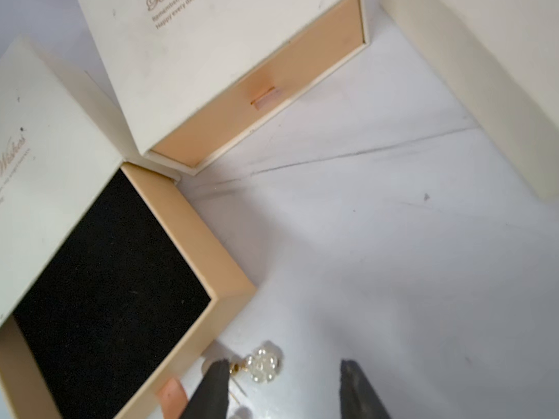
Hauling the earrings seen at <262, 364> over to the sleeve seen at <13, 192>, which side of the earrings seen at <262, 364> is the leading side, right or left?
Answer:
Left.
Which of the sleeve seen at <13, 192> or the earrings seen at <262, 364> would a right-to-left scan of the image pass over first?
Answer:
The earrings.
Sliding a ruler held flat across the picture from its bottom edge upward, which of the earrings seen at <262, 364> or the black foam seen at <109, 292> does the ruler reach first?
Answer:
The earrings.
